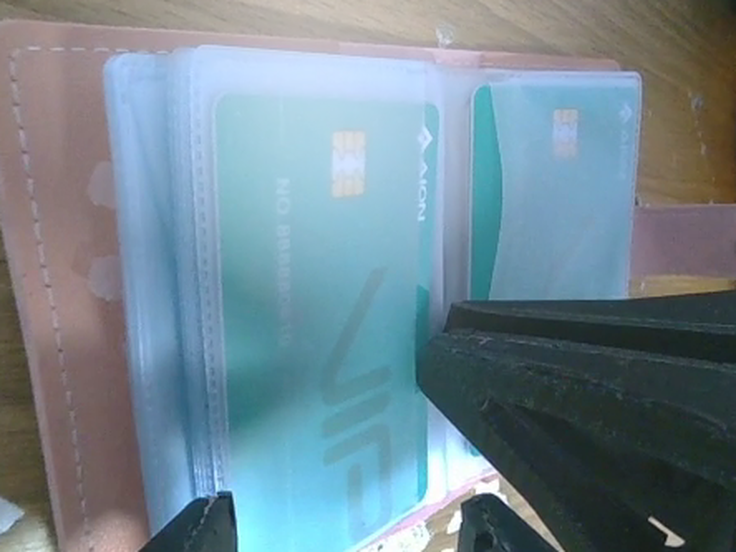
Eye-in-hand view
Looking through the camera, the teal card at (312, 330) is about 11 cm away.
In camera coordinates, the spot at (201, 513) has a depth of 8 cm.
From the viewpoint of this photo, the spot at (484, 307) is 14 cm away.
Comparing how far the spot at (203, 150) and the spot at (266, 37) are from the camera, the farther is the spot at (266, 37).
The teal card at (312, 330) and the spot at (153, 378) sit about 3 cm from each other.
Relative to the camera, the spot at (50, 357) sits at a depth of 9 cm.
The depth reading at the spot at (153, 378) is 10 cm.
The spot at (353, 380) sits 12 cm from the camera.
